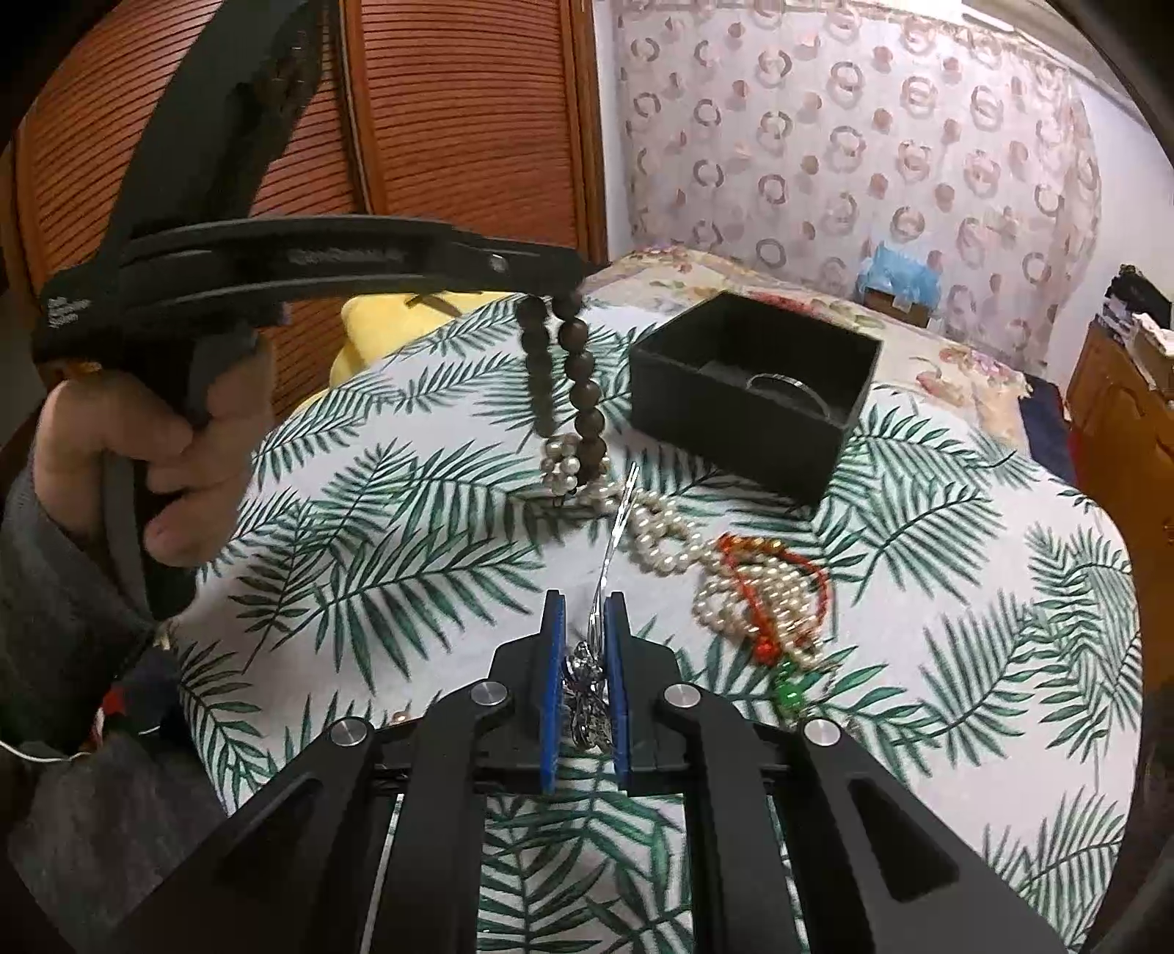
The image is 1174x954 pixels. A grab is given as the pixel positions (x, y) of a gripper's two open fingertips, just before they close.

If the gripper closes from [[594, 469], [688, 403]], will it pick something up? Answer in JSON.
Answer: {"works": false, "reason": "misses"}

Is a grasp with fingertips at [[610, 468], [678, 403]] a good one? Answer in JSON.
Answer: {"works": false, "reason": "misses"}

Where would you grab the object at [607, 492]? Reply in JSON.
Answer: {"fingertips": [[550, 410], [616, 372]]}

